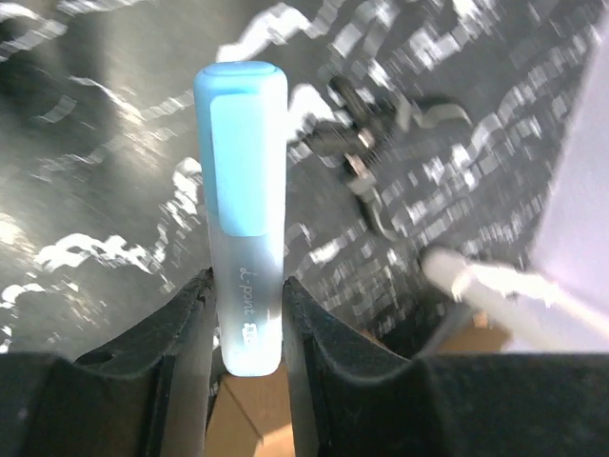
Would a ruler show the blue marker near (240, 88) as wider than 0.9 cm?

Yes

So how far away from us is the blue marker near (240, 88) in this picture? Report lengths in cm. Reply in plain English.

The camera is separated from the blue marker near (240, 88) by 9.4 cm.

